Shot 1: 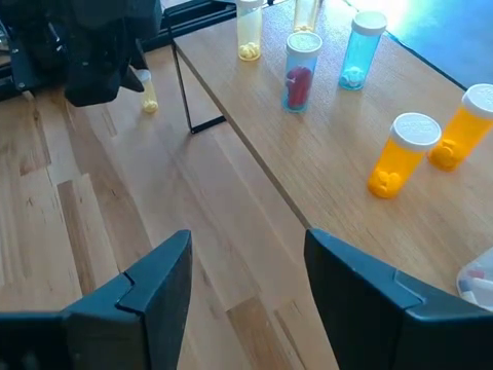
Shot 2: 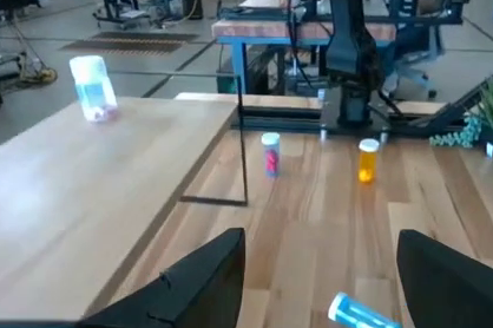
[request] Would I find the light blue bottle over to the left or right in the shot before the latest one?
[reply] right
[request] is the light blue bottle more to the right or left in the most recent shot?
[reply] right
